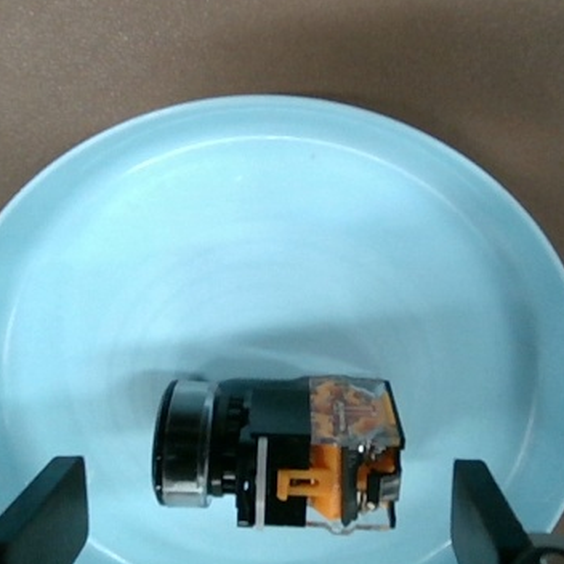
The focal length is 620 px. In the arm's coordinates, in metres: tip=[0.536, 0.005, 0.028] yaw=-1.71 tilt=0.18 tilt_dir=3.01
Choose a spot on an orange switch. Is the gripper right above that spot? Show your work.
Orange switch: pixel (303, 452)
Where the gripper would land: (269, 493)
Offset right in the image ≈ 0.010 m
Offset up in the image ≈ 0.011 m
Image right, in the arm's axes = (cos(yaw), sin(yaw)) = (cos(-1.71), sin(-1.71)) = (-0.139, -0.990)
Image up, in the arm's axes = (-sin(yaw), cos(yaw)) = (0.990, -0.139)
Move = offset right · image right + offset up · image up = 0.010 · (-0.139, -0.990) + 0.011 · (0.990, -0.139) = (0.009, -0.011) m
New position = tip + move = (0.536, 0.005) + (0.009, -0.011) = (0.545, -0.006) m
Distance to move = √(0.009² + (-0.011)²) = 0.014 m
Lined up (within 0.02 m)? 0.014 < 0.02, so yes
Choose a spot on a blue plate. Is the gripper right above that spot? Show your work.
Blue plate: pixel (111, 236)
Where the gripper would land: (269, 493)
Offset right in the image ≈ -0.044 m
Offset up in the image ≈ 0.063 m
Image right, in the arm's axes = (cos(yaw), sin(yaw)) = (cos(-1.71), sin(-1.71)) = (-0.139, -0.990)
Image up, in the arm's axes = (-sin(yaw), cos(yaw)) = (0.990, -0.139)
Move = offset right · image right + offset up · image up = -0.044 · (-0.139, -0.990) + 0.063 · (0.990, -0.139) = (0.068, 0.035) m
New position = tip + move = (0.536, 0.005) + (0.068, 0.035) = (0.604, 0.040) m
Distance to move = √(0.068² + 0.035²) = 0.076 m
Lined up (within 0.02 m)? 0.076 ≥ 0.02, so no
